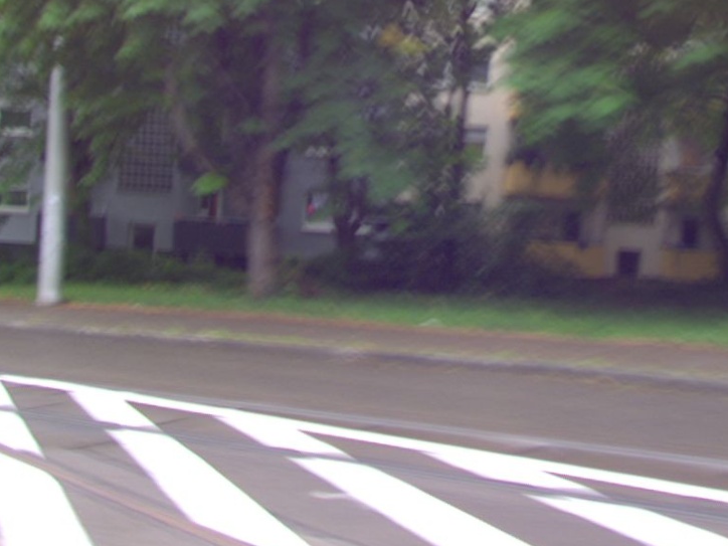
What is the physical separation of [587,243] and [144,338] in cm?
2410

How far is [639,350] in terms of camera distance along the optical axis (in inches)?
532

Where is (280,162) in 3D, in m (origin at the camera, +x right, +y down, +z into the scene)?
(-1.74, -2.27, 21.27)

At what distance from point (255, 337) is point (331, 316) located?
2.76m

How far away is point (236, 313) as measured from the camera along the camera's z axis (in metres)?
20.4

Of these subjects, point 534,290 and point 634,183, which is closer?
point 634,183

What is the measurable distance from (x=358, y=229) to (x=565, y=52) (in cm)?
1589

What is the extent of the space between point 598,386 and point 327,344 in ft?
17.2

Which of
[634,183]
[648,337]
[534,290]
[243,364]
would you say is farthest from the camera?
[534,290]

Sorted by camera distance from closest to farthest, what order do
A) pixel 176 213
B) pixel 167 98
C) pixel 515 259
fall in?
pixel 167 98, pixel 515 259, pixel 176 213

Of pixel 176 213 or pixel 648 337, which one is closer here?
pixel 648 337

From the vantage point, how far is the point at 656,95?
1801cm

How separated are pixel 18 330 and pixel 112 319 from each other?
6.40 feet

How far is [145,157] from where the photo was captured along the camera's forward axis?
3701 cm

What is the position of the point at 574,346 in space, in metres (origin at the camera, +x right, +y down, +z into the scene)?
(3.02, 1.01, 14.17)

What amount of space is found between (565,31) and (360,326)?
5991 millimetres

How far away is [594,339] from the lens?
15.1 metres

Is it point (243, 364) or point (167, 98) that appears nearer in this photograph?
point (243, 364)

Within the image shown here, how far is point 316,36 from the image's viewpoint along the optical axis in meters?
21.2

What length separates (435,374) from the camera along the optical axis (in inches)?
504

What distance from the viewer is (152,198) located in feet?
122

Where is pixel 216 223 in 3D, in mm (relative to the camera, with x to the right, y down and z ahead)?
(-5534, -1856, 38663)

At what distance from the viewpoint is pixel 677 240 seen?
37.8 m
